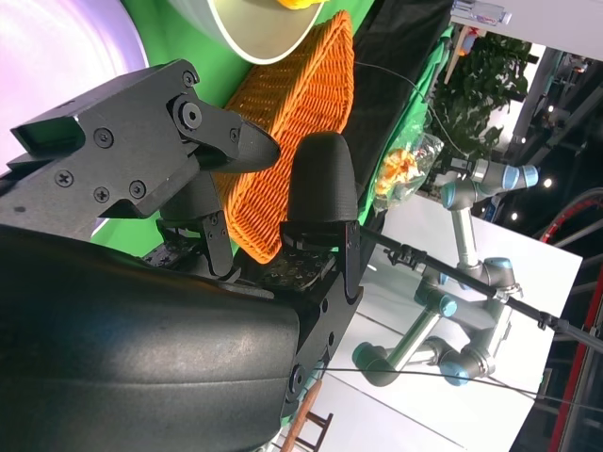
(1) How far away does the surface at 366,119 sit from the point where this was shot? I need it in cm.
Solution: 102.7 centimeters
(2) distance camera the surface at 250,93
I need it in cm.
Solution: 40.1 centimeters
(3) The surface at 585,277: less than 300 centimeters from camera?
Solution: no
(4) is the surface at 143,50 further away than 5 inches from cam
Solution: yes
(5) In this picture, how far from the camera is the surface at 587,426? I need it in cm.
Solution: 298.5 centimeters
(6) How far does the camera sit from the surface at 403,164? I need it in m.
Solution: 1.035 meters
